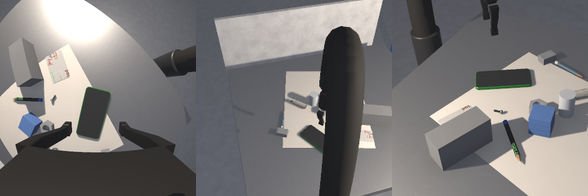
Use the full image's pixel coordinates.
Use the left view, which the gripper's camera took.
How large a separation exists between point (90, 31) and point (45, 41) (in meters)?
0.141

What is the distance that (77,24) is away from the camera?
0.276m

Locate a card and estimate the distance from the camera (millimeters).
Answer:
(57, 66), 288 millimeters

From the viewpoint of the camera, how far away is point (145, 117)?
309 mm

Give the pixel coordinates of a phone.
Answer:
[92,112]

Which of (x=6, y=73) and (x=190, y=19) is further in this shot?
(x=190, y=19)

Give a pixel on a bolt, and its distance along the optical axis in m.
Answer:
(53, 98), 0.291 m

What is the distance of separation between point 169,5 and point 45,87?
2205mm

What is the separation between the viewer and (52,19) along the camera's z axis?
27.1 cm

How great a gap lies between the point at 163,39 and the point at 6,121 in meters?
1.756

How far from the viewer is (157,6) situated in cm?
111.1

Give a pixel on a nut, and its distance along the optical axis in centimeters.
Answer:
[48, 123], 28.5 centimeters

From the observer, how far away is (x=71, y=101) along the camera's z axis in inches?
11.80

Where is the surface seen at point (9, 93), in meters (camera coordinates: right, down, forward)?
(-0.306, -0.014, 0.293)

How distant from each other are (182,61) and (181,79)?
1.385 metres

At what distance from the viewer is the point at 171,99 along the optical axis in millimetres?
305

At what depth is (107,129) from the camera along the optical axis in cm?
31.0

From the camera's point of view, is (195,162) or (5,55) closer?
(5,55)

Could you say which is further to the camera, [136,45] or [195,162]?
[195,162]

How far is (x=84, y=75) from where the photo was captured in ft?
0.962

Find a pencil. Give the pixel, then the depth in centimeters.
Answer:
(28, 99), 28.7 centimeters

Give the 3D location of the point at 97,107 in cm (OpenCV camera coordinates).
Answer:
(-0.2, 2.5, 29.4)

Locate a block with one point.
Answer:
[24, 63]
